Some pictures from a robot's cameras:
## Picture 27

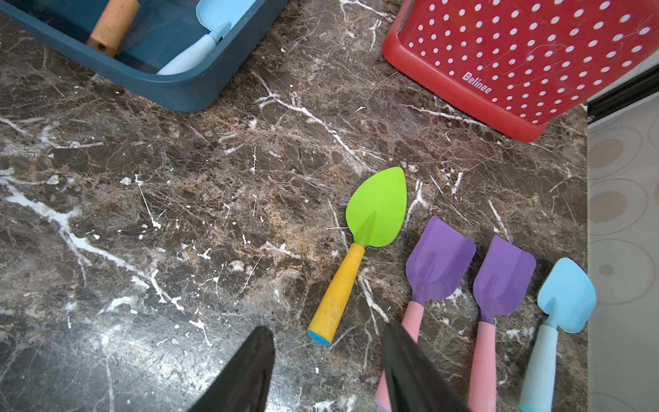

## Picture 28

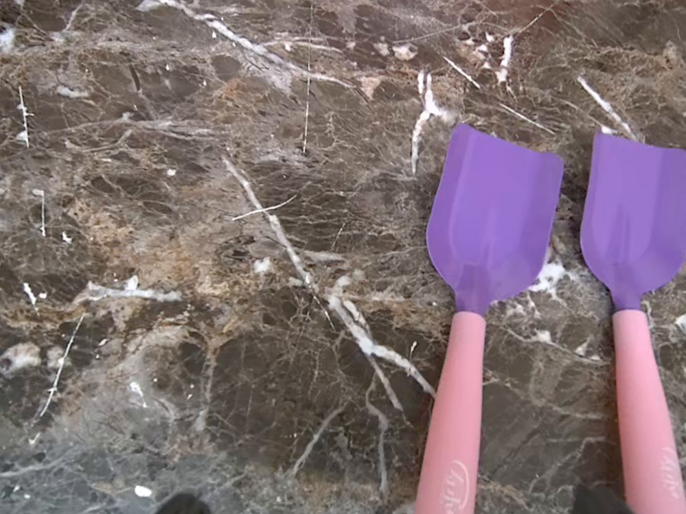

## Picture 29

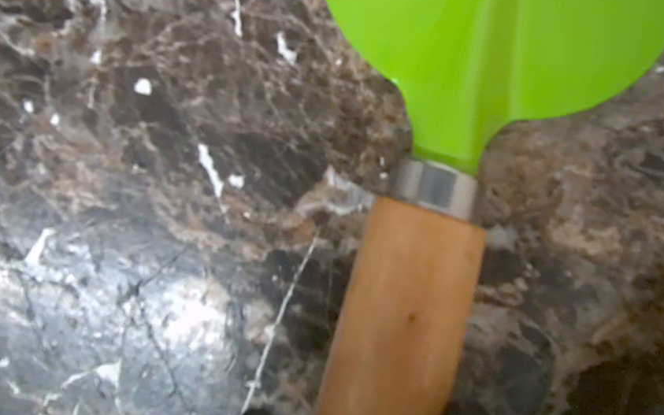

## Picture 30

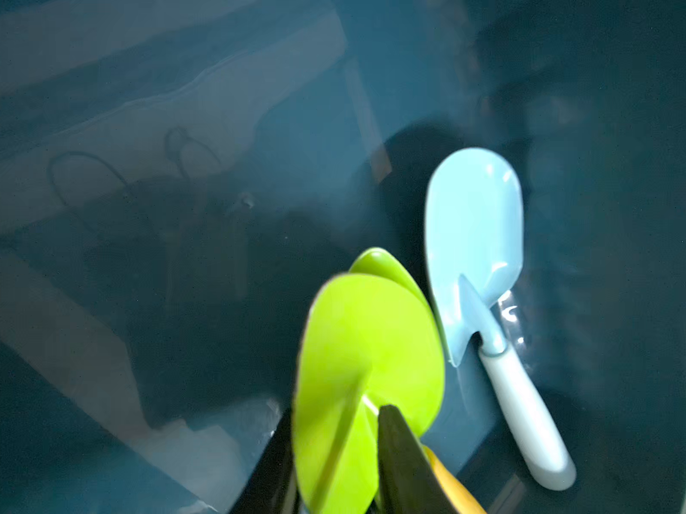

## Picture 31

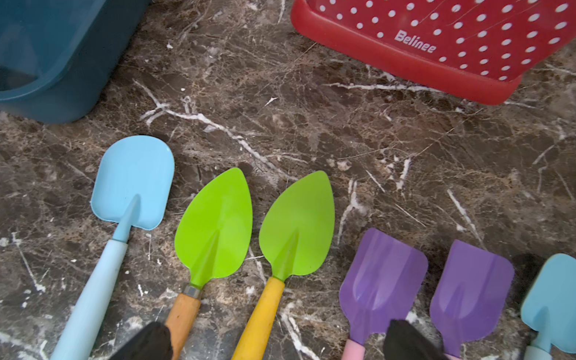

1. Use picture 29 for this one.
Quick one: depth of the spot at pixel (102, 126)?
Maybe 111 millimeters.
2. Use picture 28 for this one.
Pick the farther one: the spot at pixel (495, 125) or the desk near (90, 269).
The spot at pixel (495, 125) is further away.
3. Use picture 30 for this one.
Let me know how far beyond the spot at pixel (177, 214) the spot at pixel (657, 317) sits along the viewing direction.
36 millimeters behind.
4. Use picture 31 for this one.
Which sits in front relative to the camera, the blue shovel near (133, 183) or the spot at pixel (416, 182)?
Closer: the blue shovel near (133, 183)
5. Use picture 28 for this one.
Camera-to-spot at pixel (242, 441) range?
That's 218 millimeters.
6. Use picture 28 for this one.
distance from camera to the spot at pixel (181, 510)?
I'd say 88 millimeters.
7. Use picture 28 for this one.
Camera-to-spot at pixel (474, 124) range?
The spot at pixel (474, 124) sits about 286 millimeters away.
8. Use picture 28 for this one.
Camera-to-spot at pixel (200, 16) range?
I'd estimate 289 millimeters.
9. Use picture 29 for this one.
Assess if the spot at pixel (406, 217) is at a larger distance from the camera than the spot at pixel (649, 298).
No
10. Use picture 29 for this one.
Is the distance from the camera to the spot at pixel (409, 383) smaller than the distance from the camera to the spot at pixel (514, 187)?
Yes
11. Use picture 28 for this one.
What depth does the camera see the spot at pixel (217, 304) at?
The camera is 236 millimeters from the spot at pixel (217, 304).
